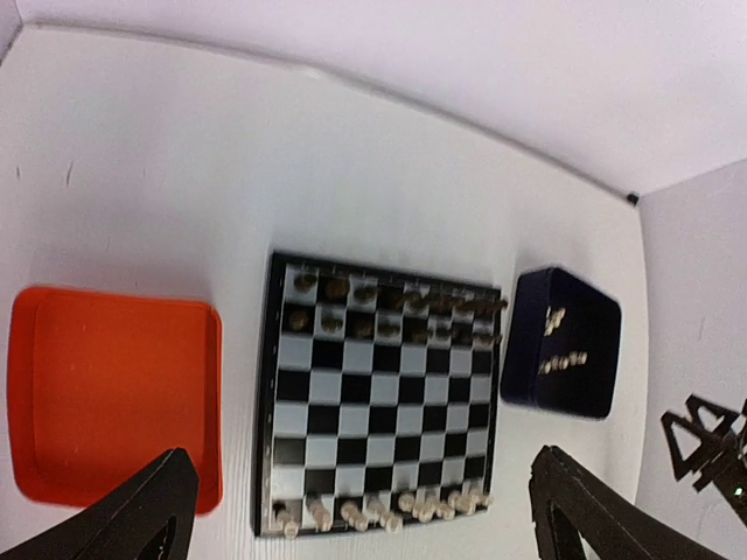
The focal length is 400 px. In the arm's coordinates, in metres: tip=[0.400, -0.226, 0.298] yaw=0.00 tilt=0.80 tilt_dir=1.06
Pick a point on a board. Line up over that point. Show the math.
Board: at (377, 405)
Where the gripper would land: (225, 394)
Offset right in the picture ≈ 0.148 m
Offset up in the picture ≈ -0.010 m
Picture right, in the arm's axes = (cos(yaw), sin(yaw)) = (cos(0.00), sin(0.00)) = (1.000, 0.000)
Picture up, in the arm's axes = (-sin(yaw), cos(yaw)) = (0.000, 1.000)
Move = offset right × picture right + offset up × picture up = 0.148 × (1.000, 0.000) + (-0.010) × (0.000, 1.000) = (0.148, -0.010) m
Goal = tip + move = (0.400, -0.226) + (0.148, -0.010) = (0.548, -0.236) m
Length of the move = √(0.148² + (-0.010)²) = 0.148 m
Lined up to begin with (within 0.02 m)? 0.148 ≥ 0.02, so no
